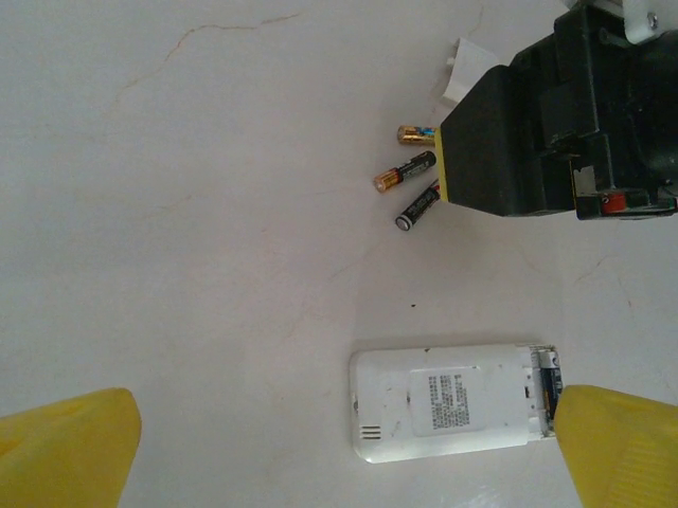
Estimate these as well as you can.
does the bench located at (192, 234) sit further than 100 mm away from the lens
yes
does the remote control located at (450, 400) sit further than 300 mm away from the lens
no
does point (374, 120) sit further than 400 mm away from the lens
no
does point (110, 440) sit further than 50 mm away from the lens
yes
does point (561, 197) sit further than 380 mm away from the lens
no
does point (212, 135) sit further than 300 mm away from the lens
no
Tell me the distance from the camera to point (559, 186). In millimeters, please.
It's 154 mm away.
